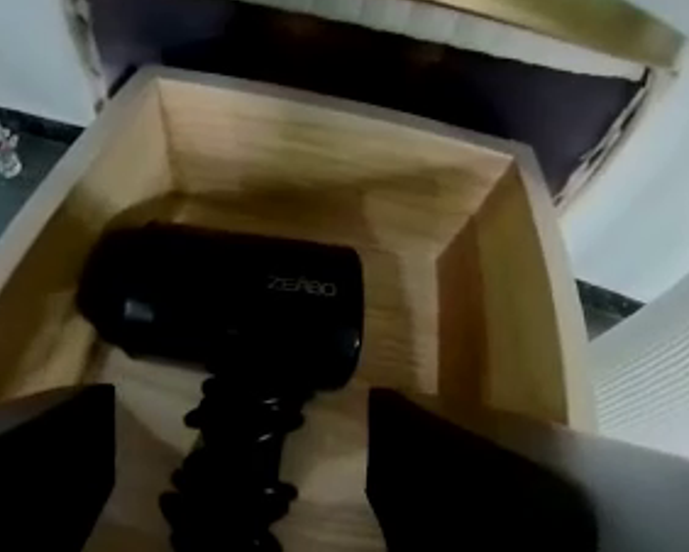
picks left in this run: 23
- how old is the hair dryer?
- can't tell from the photo
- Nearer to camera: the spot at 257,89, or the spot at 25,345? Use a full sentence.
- For the spot at 257,89 versus the spot at 25,345, closer to the camera is the spot at 25,345.
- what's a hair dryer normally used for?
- drying hair
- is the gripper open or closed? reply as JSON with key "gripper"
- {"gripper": "open"}
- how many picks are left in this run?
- 23 picks
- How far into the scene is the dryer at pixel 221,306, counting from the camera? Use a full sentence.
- Along the camera's viewing axis, the dryer at pixel 221,306 is 6.1 inches out.
